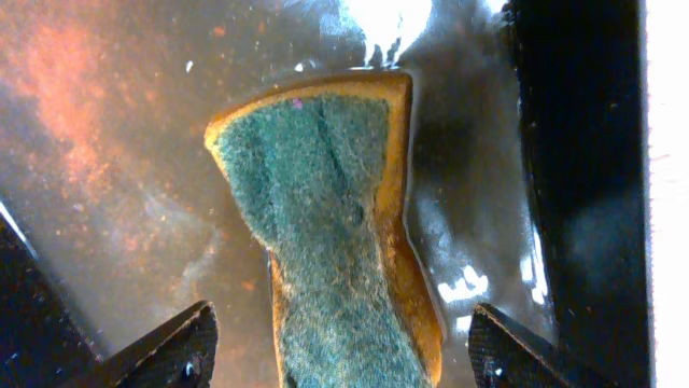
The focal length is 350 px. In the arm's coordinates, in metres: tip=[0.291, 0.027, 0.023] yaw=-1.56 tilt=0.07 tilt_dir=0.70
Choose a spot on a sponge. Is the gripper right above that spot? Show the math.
Sponge: pixel (322, 216)
Where the gripper would land: (340, 319)
Offset right in the image: about -0.006 m
Offset up in the image: about 0.027 m
Image right, in the arm's axes = (cos(yaw), sin(yaw)) = (cos(-1.56), sin(-1.56)) = (0.011, -1.000)
Image up, in the arm's axes = (-sin(yaw), cos(yaw)) = (1.000, 0.011)
Move = offset right * image right + offset up * image up = -0.006 * (0.011, -1.000) + 0.027 * (1.000, 0.011) = (0.027, 0.006) m
Target = tip + move = (0.291, 0.027) + (0.027, 0.006) = (0.318, 0.033) m
Distance to move = sqrt(0.027^2 + 0.006^2) = 0.028 m
Lined up (within 0.02 m)? 0.028 >= 0.02, so no
